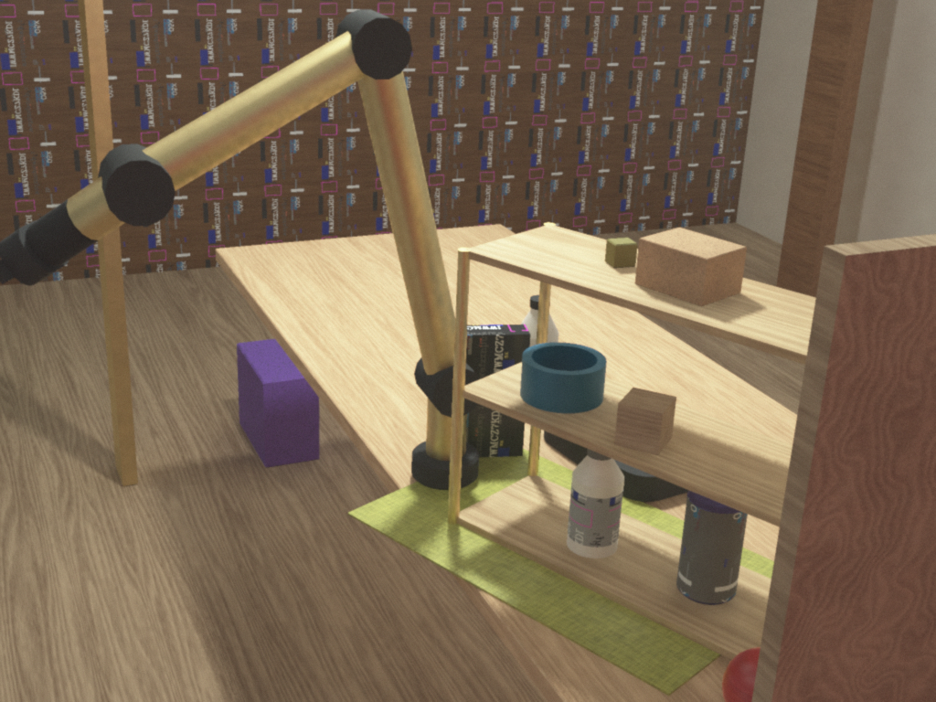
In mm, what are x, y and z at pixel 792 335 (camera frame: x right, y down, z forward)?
(308, -15, 1136)

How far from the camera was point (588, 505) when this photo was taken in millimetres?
1371

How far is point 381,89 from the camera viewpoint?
1.336 m

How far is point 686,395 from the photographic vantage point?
1867mm

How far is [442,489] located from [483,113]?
10.691 feet

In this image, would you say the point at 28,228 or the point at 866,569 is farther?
the point at 28,228

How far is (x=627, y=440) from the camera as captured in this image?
50.33 inches

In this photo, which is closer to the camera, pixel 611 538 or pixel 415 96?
pixel 611 538

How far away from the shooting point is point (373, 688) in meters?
2.220

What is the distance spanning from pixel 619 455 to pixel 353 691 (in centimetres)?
113.6

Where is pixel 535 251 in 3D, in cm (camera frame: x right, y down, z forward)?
(7.6, -11.2, 134.7)

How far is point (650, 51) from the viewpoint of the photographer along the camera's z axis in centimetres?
479.5

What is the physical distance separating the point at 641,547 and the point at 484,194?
3433 millimetres

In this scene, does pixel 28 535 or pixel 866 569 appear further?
pixel 28 535

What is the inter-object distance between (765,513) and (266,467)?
2.002 meters

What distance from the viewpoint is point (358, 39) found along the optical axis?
129.4 cm

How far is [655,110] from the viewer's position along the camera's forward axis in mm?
4904
